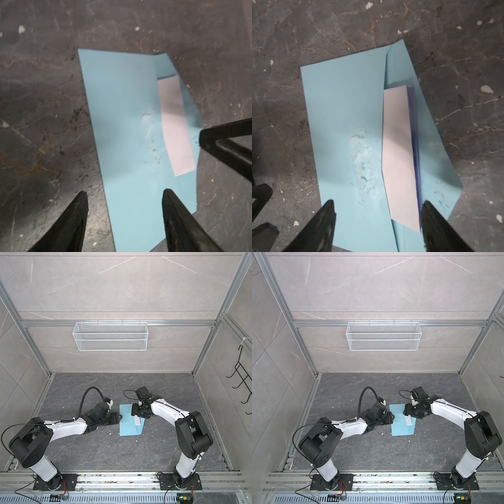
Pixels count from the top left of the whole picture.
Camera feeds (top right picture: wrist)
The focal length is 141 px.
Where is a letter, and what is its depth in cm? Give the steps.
Position in the image: (398, 152)
Endpoints: (395, 87), (403, 225)
Size in pixels = √((403 - 395)² + (225 - 87)²) = 138 px
Actual size ≈ 13.3 cm
Depth = focal length · actual size / size in pixels = 141 · 13.3 / 138 = 13.6 cm
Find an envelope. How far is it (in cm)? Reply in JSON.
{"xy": [338, 109], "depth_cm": 15.7}
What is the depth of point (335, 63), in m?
0.150
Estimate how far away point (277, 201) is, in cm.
22.1
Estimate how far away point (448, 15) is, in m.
0.112
